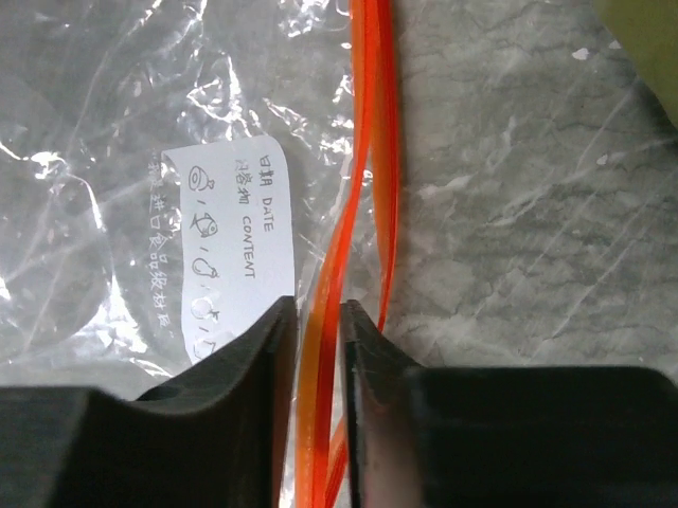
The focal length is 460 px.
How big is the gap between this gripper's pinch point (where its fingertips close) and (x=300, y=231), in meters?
0.042

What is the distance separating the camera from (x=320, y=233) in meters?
0.178

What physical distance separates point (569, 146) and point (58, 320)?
0.758ft

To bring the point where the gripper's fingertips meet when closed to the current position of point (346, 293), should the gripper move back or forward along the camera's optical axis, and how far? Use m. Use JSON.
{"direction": "forward", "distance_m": 0.027}

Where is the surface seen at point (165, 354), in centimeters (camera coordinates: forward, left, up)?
(20.2, 7.7, -4.4)

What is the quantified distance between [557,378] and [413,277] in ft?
0.444

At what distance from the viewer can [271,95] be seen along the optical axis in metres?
0.181

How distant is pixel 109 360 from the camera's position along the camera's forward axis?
0.211 metres

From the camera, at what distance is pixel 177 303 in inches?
7.81

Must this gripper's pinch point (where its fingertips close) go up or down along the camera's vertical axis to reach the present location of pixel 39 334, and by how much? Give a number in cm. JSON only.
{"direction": "down", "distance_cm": 2.2}

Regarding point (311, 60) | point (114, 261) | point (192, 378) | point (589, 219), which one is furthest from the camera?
point (114, 261)

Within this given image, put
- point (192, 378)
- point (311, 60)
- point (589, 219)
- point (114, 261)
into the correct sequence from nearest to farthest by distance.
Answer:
1. point (192, 378)
2. point (589, 219)
3. point (311, 60)
4. point (114, 261)

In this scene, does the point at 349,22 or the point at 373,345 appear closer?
the point at 373,345

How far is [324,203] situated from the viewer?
0.581 feet

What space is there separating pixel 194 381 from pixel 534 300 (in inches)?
4.74

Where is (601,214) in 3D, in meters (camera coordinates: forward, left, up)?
(0.151, -0.086, 0.013)

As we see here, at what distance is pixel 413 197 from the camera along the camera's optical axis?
16.8cm

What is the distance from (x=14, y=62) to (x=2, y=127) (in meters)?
0.031

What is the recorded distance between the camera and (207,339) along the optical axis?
19.5cm

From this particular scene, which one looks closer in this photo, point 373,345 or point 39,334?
point 373,345

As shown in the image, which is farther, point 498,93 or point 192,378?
point 498,93

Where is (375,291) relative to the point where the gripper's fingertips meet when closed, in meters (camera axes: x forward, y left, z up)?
(0.024, -0.021, 0.004)

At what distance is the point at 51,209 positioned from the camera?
0.706 feet

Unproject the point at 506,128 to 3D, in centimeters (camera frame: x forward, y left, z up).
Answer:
(15.7, -5.7, 4.3)

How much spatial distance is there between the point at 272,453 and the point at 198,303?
4.68 inches

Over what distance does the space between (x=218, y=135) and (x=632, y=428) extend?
0.595ft

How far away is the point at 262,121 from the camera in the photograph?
182mm
